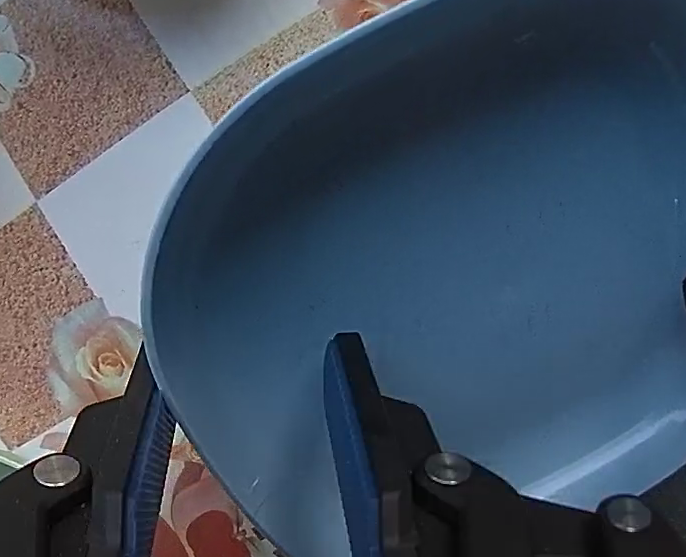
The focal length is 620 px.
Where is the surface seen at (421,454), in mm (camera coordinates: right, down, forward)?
(12, 26, 89)

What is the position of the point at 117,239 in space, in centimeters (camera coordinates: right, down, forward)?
(-6.9, -1.1, 18.1)

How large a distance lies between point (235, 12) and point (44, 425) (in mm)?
150

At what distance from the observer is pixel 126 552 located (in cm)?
6.9

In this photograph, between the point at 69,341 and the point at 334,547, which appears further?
the point at 69,341

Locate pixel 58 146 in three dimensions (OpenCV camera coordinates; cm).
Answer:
(-8.9, -4.0, 17.5)

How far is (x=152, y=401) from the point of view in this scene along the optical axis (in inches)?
3.82

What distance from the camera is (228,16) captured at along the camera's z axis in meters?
0.17

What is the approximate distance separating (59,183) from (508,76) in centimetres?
13.7

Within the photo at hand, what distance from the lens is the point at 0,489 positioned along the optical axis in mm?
70

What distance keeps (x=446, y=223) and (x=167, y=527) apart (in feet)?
0.47

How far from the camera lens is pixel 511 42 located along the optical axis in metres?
0.11

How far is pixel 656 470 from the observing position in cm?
14.7

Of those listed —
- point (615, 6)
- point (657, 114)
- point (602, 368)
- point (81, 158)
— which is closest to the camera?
point (615, 6)

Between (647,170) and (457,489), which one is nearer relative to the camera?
(457,489)

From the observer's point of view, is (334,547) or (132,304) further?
(132,304)

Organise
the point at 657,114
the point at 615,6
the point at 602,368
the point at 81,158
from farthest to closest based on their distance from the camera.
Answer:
the point at 81,158 > the point at 602,368 > the point at 657,114 > the point at 615,6

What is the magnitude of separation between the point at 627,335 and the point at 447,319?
51 millimetres

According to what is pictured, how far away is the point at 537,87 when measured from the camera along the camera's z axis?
119 mm

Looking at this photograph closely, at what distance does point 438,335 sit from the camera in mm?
135

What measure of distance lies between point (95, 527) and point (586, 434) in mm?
125

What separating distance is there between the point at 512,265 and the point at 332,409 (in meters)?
0.05

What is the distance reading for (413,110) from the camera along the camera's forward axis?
115 mm
